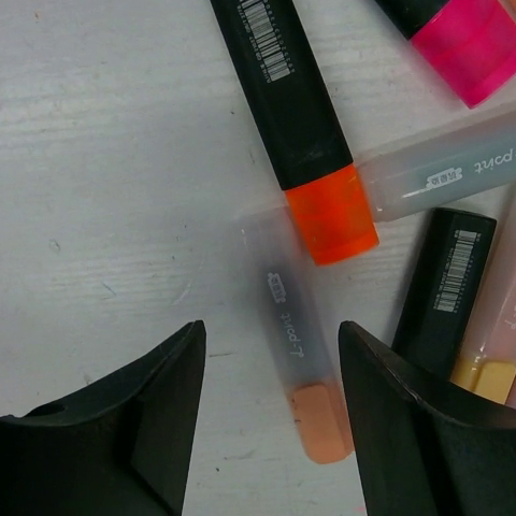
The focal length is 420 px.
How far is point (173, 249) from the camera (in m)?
0.17
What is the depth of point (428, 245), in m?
0.16
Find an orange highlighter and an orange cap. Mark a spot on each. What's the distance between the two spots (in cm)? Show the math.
Orange highlighter: pixel (262, 31), depth ≈ 13.4 cm
Orange cap: pixel (329, 206), depth ≈ 15.0 cm
Gap across the image ≈ 5.9 cm
Depth gap = 15.0 - 13.4 = 1.6 cm
Straight-line distance = sqrt(gap across the image^2 + depth gap^2) = sqrt(5.9^2 + 1.6^2) = 6.1 cm
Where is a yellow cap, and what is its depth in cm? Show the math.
Pixel: (489, 381)
Edges: (456, 364), (511, 385)
Apparent size = sqrt((511 - 456)^2 + (385 - 364)^2) = 59 px
Actual size ≈ 2.3 cm
Distance = focal length * actual size / apparent size = 420 * 2.3 / 59 = 16.4 cm
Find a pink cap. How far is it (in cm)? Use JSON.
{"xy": [473, 43], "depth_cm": 13.3}
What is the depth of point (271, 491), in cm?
21.5
